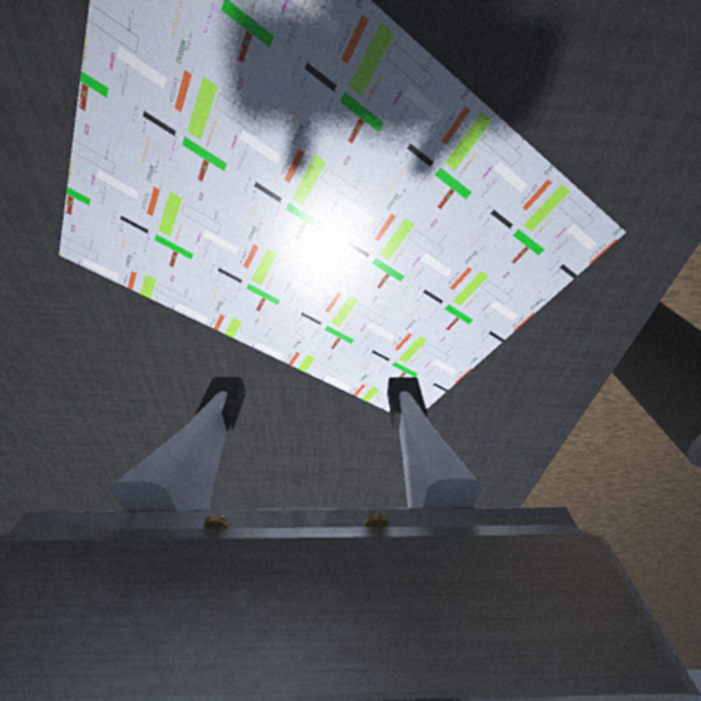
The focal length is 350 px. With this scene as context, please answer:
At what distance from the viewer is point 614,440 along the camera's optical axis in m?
1.418

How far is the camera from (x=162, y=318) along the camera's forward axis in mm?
260

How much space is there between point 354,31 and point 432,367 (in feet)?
0.696

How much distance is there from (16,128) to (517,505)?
529mm

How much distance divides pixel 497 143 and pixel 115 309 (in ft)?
0.900

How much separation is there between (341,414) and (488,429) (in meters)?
0.140

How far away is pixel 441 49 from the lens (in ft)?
0.538

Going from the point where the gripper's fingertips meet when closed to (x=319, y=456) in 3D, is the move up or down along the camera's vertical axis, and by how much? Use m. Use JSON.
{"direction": "down", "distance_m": 0.096}

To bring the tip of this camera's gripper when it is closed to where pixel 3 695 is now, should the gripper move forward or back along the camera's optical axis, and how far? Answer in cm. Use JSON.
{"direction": "back", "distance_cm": 7.7}

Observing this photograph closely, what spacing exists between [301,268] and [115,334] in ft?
0.525

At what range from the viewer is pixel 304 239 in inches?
8.68

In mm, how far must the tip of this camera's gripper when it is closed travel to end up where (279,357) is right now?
159

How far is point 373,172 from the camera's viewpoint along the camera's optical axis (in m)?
0.196

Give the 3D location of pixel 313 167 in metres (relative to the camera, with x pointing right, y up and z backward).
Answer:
(-0.021, 0.103, -0.195)

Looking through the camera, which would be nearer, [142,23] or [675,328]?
[142,23]

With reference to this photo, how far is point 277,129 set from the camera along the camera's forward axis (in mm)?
185

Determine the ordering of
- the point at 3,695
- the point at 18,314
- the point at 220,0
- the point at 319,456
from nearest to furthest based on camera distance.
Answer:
the point at 3,695 < the point at 220,0 < the point at 18,314 < the point at 319,456

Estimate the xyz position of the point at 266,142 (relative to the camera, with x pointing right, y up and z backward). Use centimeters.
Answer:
(-4.6, 11.3, -18.8)

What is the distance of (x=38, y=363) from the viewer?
11.42 inches

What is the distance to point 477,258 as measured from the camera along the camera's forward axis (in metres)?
0.225

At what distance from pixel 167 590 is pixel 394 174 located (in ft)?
0.671

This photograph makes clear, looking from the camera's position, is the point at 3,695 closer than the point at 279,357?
Yes

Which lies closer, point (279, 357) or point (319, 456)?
point (279, 357)

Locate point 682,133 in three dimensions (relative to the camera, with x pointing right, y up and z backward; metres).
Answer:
(0.174, 0.114, -0.182)

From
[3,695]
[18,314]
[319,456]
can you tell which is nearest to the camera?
[3,695]

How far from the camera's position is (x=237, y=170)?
197mm

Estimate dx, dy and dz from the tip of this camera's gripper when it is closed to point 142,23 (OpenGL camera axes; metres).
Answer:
(-0.084, 0.165, -0.034)
